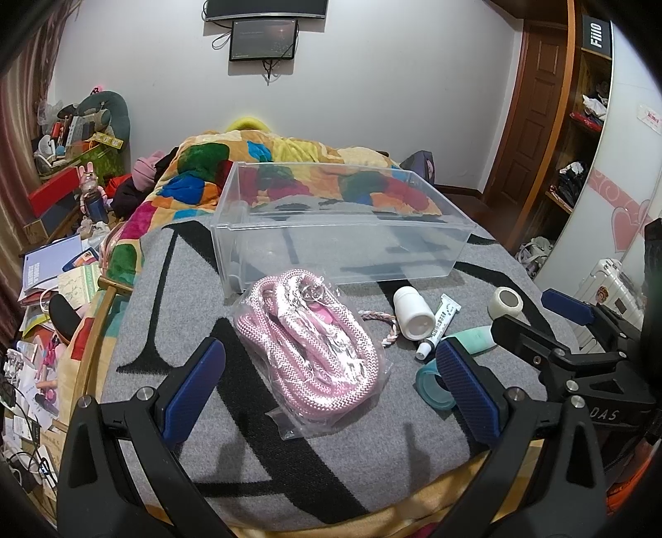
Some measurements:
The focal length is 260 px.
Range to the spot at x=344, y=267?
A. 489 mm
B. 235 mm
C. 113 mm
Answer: B. 235 mm
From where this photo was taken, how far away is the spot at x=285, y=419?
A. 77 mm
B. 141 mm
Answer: B. 141 mm
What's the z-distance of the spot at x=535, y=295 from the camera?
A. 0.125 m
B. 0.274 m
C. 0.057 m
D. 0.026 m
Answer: B. 0.274 m
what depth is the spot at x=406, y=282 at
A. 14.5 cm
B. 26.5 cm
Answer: B. 26.5 cm
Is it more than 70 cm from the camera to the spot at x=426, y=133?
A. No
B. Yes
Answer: B. Yes
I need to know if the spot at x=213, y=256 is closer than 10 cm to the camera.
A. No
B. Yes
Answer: A. No
